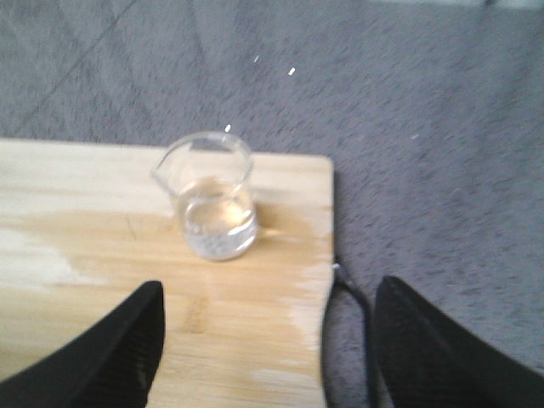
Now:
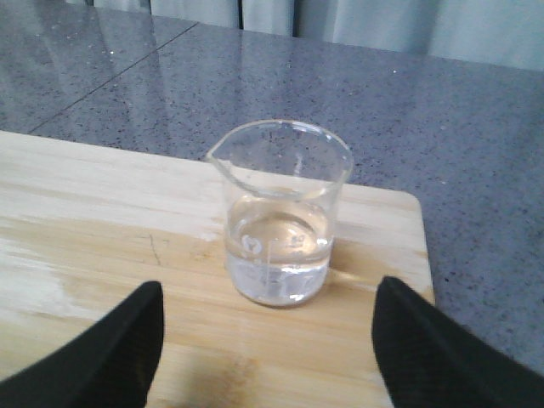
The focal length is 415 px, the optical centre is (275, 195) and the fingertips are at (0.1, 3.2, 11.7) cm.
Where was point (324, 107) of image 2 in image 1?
[266, 72]
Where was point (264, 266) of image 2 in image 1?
[205, 238]
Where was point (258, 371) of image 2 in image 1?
[209, 304]
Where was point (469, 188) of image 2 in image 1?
[381, 140]
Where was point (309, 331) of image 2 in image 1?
[243, 275]
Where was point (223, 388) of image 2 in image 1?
[186, 318]
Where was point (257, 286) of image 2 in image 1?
[204, 250]
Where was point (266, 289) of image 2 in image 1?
[210, 251]
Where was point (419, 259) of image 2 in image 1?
[326, 212]
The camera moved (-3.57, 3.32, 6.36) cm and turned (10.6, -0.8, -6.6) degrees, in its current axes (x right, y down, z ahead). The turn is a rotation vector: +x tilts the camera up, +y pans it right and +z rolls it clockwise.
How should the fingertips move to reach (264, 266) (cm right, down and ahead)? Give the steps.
In image 1: (205, 238)
Lens distortion: small
Corrected for the turn = (205, 238) rotated by (-10.6, 0.8, 6.6) degrees = (199, 309)
Shift in x = 199 − 264 = -65 px
Pixels from centre = 199 − 275 = -76 px
Depth = (focal length × move right − pixels from centre × move ahead) ÷ shift = (415 × (-3.57) − (-76) × 6.36) ÷ (-65) = (-1481.55 − (-483.36)) ÷ (-65) = -998.19 ÷ (-65) = 15.4 cm
Right of the camera = (x − centre x) × depth ÷ focal length = (264 − 275) × 15.4 ÷ 415 = -0.4 cm
Down from the camera = (y − centre y) × depth ÷ focal length = (266 − 195) × 15.4 ÷ 415 = 2.6 cm
From the fingertips = (right, down, depth) − fingertips = (-0.4, 2.6, 15.4) − (0.1, 3.2, 11.7) = (-0.5, -0.6, 3.7) cm
Is that point where the fingertips would close? no
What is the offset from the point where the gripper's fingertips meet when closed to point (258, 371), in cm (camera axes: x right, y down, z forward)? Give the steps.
In image 1: (209, 304)
Lens distortion: small
Corrected for the turn = (209, 304) rotated by (-10.6, 0.8, 6.6) degrees = (193, 382)
Shift in x = 193 − 258 = -65 px
Pixels from centre = 193 − 275 = -82 px
Depth = (focal length × move right − pixels from centre × move ahead) ÷ shift = (415 × (-3.57) − (-82) × 6.36) ÷ (-65) = (-1481.55 − (-521.52)) ÷ (-65) = -960.03 ÷ (-65) = 14.8 cm
Right of the camera = (x − centre x) × depth ÷ focal length = (258 − 275) × 14.8 ÷ 415 = -0.6 cm
Down from the camera = (y − centre y) × depth ÷ focal length = (371 − 195) × 14.8 ÷ 415 = 6.3 cm
From the fingertips = (right, down, depth) − fingertips = (-0.6, 6.3, 14.8) − (0.1, 3.2, 11.7) = (-0.7, 3.1, 3.1) cm
Is that point where the fingertips would close? no
